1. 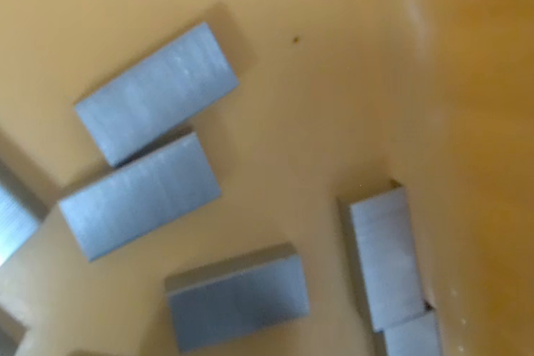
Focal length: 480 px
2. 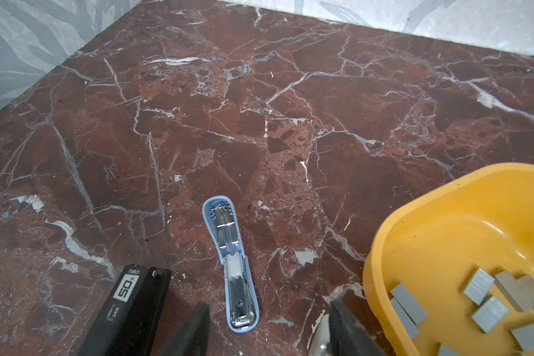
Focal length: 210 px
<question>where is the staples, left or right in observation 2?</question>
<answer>Right.</answer>
